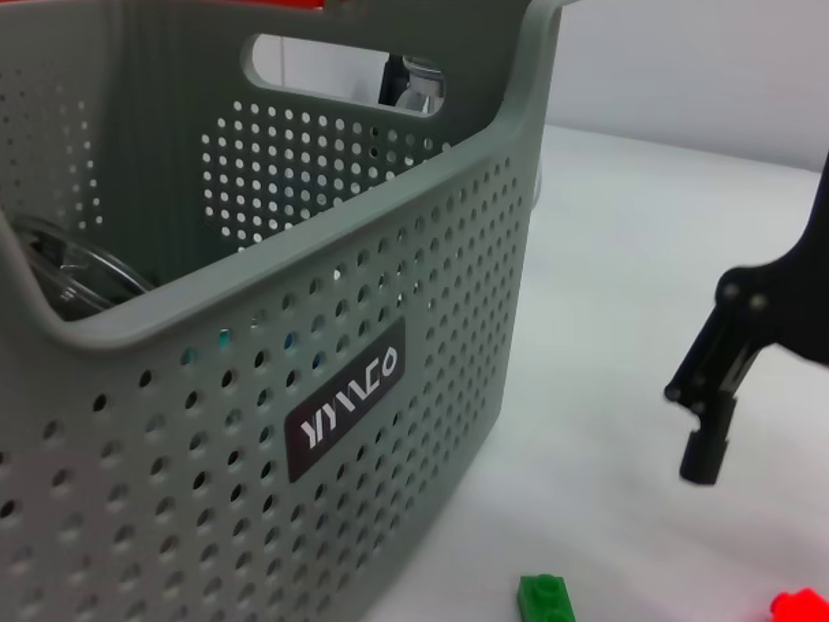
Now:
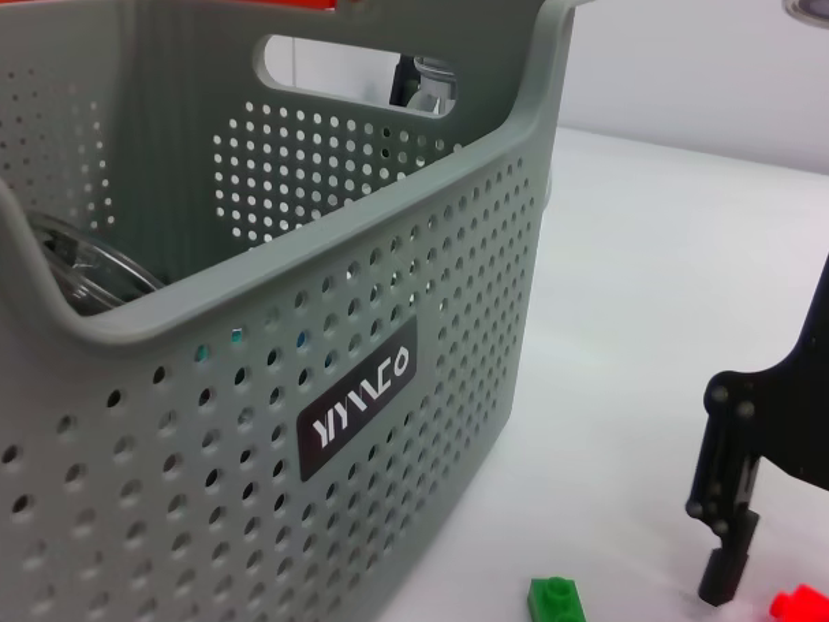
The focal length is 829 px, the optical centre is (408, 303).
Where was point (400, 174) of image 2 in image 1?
[389, 173]
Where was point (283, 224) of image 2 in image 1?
[272, 224]
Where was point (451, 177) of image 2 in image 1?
[438, 178]
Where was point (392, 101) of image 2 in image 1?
[381, 100]
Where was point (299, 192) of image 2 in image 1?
[288, 191]
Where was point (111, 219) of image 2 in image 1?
[99, 219]
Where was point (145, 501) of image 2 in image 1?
[133, 504]
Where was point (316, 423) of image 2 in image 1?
[304, 424]
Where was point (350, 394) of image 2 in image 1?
[338, 395]
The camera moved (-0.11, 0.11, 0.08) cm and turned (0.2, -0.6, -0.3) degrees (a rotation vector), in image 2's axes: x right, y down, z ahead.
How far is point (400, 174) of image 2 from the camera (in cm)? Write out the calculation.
In image 1: (389, 173)
Lens distortion: small
Corrected for the turn = (389, 173) rotated by (-0.2, 0.6, 0.3) degrees = (398, 176)
Shift in x = 398 - 400 = -2 px, too small to triangulate
Depth by eye ~ 40.8 cm
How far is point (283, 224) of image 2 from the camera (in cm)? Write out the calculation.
In image 1: (272, 224)
Lens distortion: small
Corrected for the turn = (272, 224) rotated by (-0.2, 0.6, 0.3) degrees = (281, 226)
Shift in x = 281 - 283 = -2 px, too small to triangulate
Depth by eye ~ 45.2 cm
